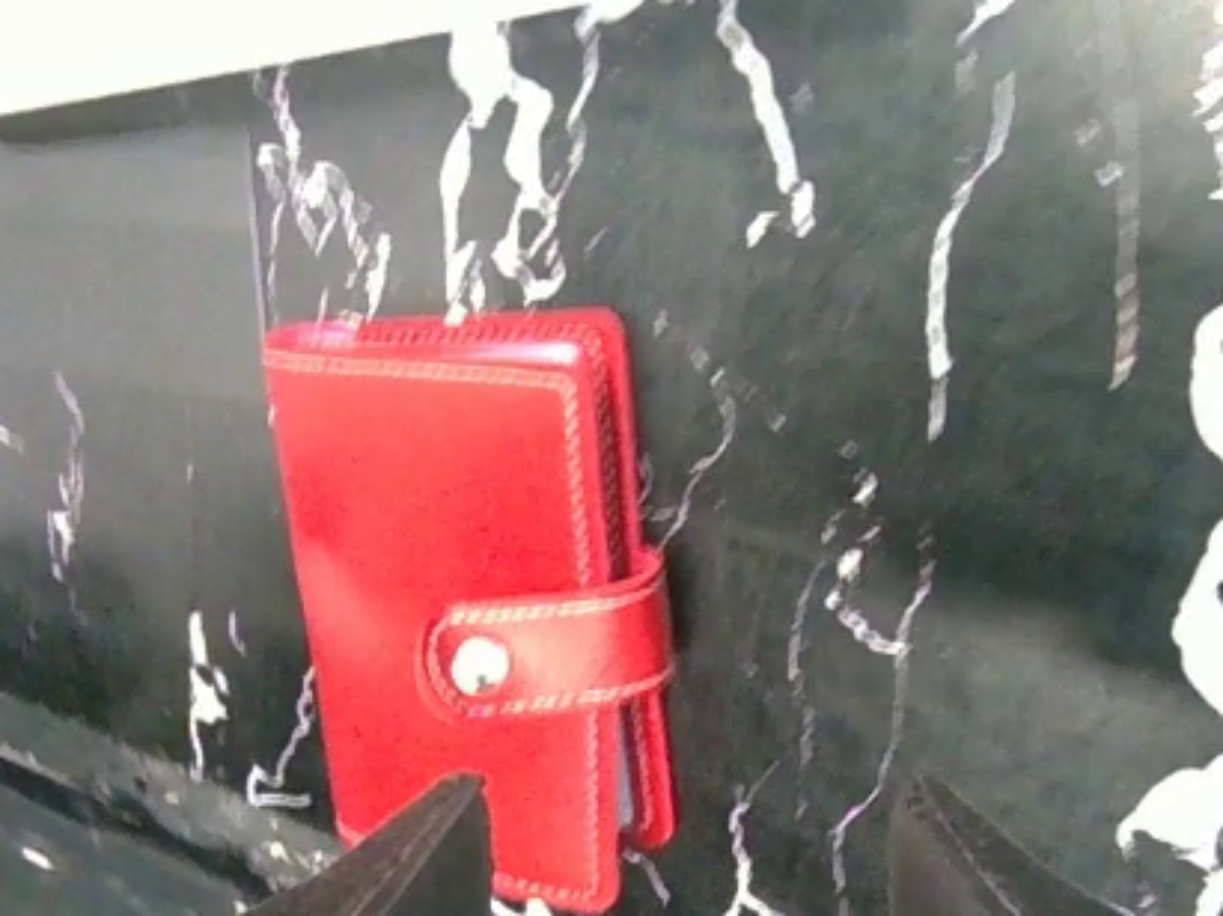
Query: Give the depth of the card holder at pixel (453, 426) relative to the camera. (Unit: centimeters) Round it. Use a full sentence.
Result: The card holder at pixel (453, 426) appears at a camera distance of 23 cm.
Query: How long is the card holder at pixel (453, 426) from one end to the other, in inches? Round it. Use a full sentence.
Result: Lengthwise, the card holder at pixel (453, 426) comes in at around 4 in.
